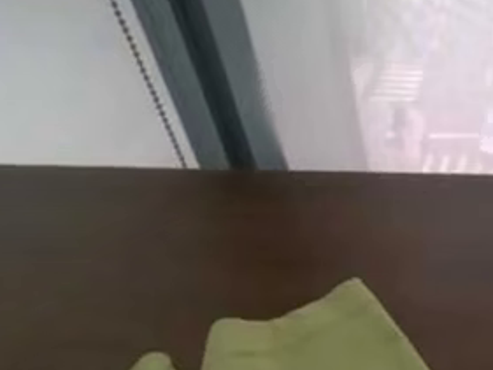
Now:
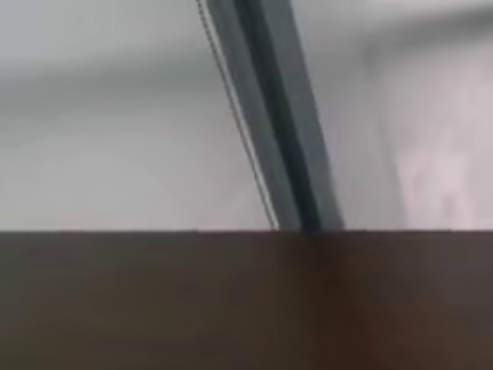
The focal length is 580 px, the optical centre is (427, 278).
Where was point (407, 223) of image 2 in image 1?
[364, 156]
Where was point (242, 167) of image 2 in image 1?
[142, 84]
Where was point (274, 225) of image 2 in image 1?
[188, 162]
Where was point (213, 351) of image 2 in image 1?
out of view
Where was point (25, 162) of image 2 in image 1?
out of view
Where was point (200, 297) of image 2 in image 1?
[59, 292]
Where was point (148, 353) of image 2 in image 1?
out of view
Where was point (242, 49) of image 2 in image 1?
out of view
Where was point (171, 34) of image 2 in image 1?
out of view
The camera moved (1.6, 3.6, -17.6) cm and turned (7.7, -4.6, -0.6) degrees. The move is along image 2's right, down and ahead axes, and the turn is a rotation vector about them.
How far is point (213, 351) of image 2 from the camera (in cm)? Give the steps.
Same point in image 1: out of view, so can't triangulate
Estimated depth ≈ 46.1 cm
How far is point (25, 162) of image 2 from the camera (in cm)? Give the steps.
Same point in image 1: out of view, so can't triangulate
Estimated depth ≈ 83.8 cm
